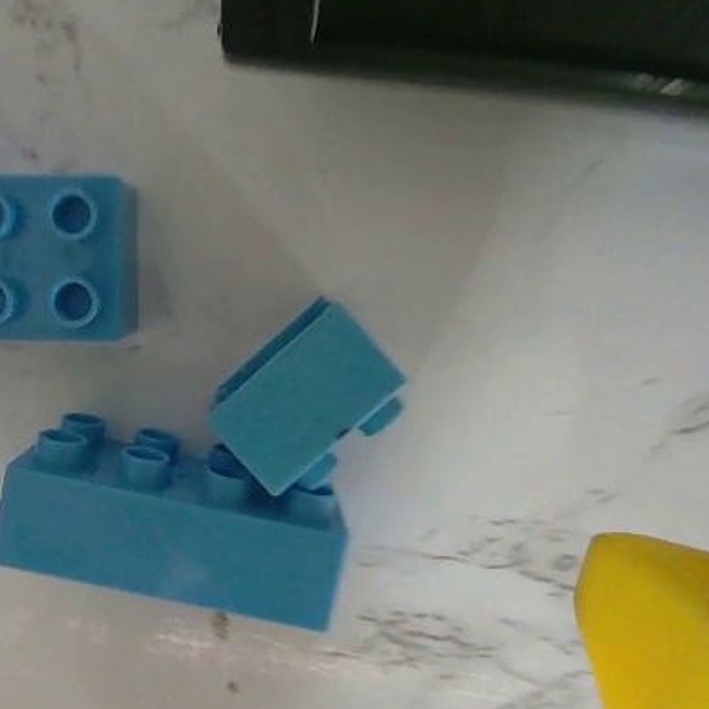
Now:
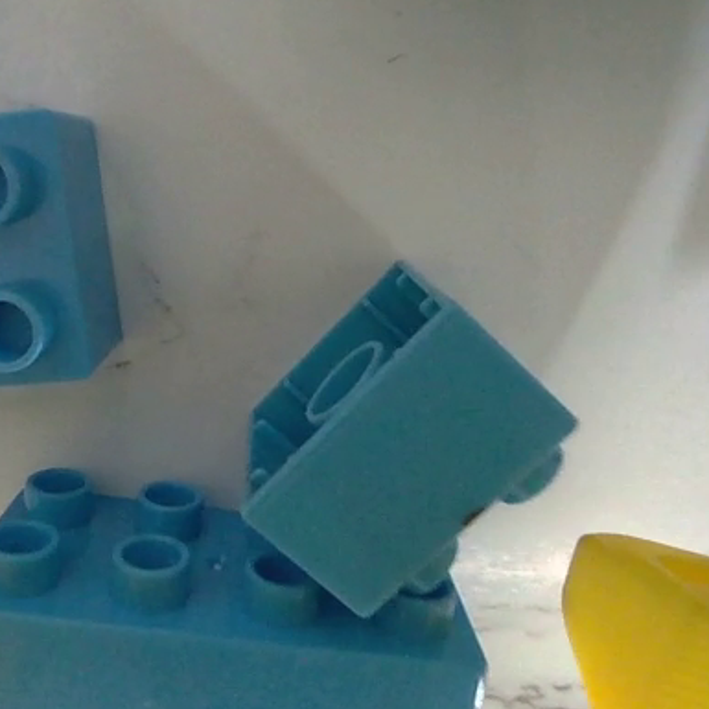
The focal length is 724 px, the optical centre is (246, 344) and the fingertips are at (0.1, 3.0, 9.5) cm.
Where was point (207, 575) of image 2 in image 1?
[178, 480]
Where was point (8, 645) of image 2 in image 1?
[47, 496]
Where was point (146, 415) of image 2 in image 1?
[147, 383]
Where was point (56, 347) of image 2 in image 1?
[103, 315]
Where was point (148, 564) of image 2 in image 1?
[143, 457]
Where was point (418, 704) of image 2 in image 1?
[306, 559]
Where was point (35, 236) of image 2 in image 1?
[100, 248]
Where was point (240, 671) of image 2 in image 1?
[196, 527]
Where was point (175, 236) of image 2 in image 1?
[182, 267]
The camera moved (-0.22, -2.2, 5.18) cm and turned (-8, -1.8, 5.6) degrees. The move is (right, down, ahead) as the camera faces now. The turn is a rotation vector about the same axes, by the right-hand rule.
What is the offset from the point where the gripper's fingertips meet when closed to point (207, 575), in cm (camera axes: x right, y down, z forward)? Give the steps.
Same point in image 1: (178, 480)
Lens distortion: small
Without the rotation = (178, 480) rotated by (8, 1.8, -5.6) degrees = (210, 382)
Parallax in y = 382 - 575 = -193 px
Pixels from centre = 382 - 344 = 38 px
Depth = (focal length · move down - pixels from centre · move ahead) / parallax = (724 · (-2.2) - 38 · 5.18) / (-193) = (-1592.8 - 196.84) / (-193) = -1789.64 / (-193) = 9.3 cm
Right of the camera = (x - centre x) · depth / focal length = (207 - 246) · 9.3 / 724 = -0.5 cm
Down from the camera = (y - centre y) · depth / focal length = (575 - 344) · 9.3 / 724 = 3.0 cm
Offset = (right, down, depth) - fingertips = (-0.5, 3.0, 9.3) - (0.1, 3.0, 9.5) = (-0.6, 0.0, -0.2) cm
Between the fingers? yes
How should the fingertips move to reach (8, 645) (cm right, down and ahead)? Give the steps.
Same point in image 1: (47, 496)
Lens distortion: small
Without the rotation = (47, 496) rotated by (8, 1.8, -5.6) degrees = (86, 409)
Parallax in y = 409 - 645 = -236 px
Pixels from centre = 409 - 344 = 65 px
Depth = (focal length · move down - pixels from centre · move ahead) / parallax = (724 · (-2.2) - 65 · 5.18) / (-236) = (-1592.8 - 336.7) / (-236) = -1929.5 / (-236) = 8.2 cm
Right of the camera = (x - centre x) · depth / focal length = (8 - 246) · 8.2 / 724 = -2.7 cm
Down from the camera = (y - centre y) · depth / focal length = (645 - 344) · 8.2 / 724 = 3.4 cm
Offset = (right, down, depth) - fingertips = (-2.7, 3.4, 8.2) - (0.1, 3.0, 9.5) = (-2.8, 0.4, -1.3) cm
Between the fingers? maybe
